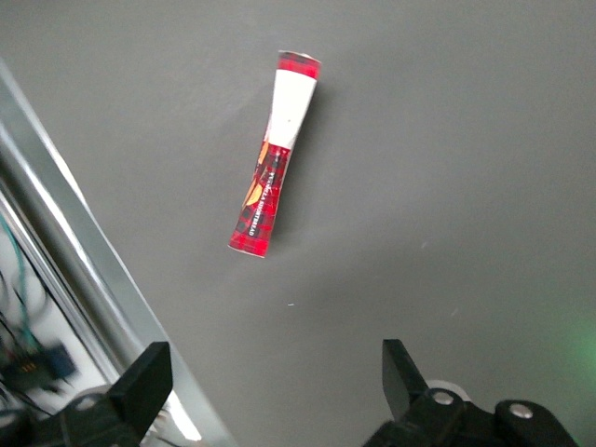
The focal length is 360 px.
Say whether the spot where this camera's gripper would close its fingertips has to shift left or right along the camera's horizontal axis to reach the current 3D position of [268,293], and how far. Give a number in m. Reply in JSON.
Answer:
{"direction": "left", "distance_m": 0.033}

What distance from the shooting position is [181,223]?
488 mm

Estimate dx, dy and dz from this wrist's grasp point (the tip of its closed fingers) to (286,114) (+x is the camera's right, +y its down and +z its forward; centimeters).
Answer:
(-0.2, -16.4, 18.8)

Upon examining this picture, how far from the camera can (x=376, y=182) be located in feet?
1.58

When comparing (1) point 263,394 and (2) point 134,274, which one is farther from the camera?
(1) point 263,394

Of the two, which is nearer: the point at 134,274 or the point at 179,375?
the point at 134,274

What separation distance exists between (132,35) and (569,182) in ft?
1.95

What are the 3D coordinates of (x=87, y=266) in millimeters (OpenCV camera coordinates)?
(-298, 54, 502)

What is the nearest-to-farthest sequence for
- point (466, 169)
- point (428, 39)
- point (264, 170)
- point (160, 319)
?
point (264, 170) → point (428, 39) → point (466, 169) → point (160, 319)

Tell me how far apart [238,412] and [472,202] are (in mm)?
460

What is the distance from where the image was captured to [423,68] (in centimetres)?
45.1

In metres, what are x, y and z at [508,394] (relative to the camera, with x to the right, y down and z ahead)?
(0.320, 0.255, 0.551)

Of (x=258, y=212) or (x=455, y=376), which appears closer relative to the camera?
(x=258, y=212)

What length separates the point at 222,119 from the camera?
461 mm

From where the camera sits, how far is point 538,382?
547 millimetres

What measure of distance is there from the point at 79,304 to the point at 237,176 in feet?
1.01

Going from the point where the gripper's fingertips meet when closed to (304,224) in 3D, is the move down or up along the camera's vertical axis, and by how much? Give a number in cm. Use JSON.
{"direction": "up", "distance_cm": 5.7}

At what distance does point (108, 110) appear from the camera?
0.46 m

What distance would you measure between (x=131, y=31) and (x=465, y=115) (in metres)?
0.43

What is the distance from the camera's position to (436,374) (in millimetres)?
542

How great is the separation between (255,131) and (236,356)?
32.2cm

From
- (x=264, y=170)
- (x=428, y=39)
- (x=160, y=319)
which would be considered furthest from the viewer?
(x=160, y=319)

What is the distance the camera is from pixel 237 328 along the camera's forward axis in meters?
0.52

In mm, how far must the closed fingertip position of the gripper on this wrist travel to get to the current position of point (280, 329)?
372

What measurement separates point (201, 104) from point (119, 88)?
103 millimetres

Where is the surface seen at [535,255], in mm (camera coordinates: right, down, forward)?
(329, 38, 504)

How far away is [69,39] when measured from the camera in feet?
1.44
